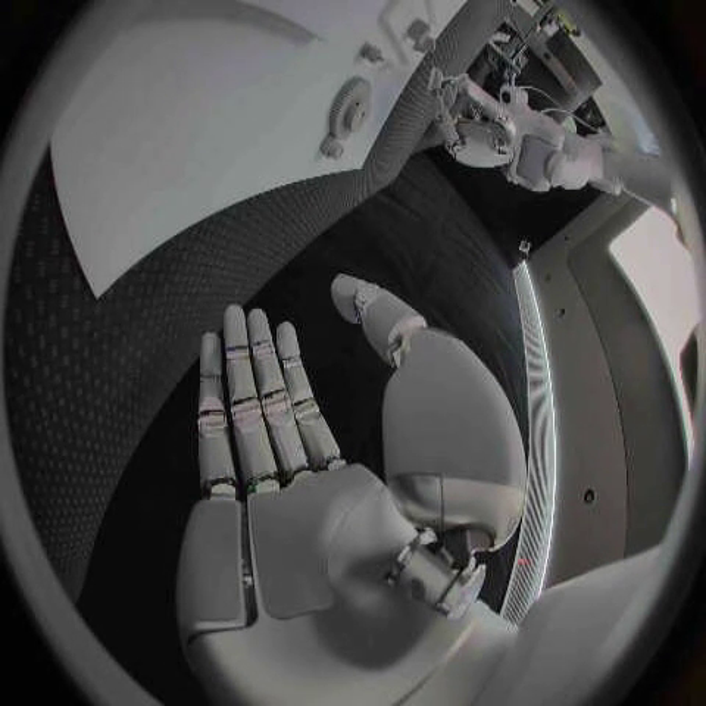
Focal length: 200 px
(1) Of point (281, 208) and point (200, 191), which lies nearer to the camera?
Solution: Point (200, 191) is closest.
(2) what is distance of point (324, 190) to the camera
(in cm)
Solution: I'd estimate 26 centimeters.
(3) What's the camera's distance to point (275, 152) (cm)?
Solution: Around 13 centimeters.
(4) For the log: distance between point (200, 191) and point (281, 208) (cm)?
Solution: About 12 centimeters, straight-line.
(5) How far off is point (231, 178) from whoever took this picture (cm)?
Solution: 11 centimeters or so.
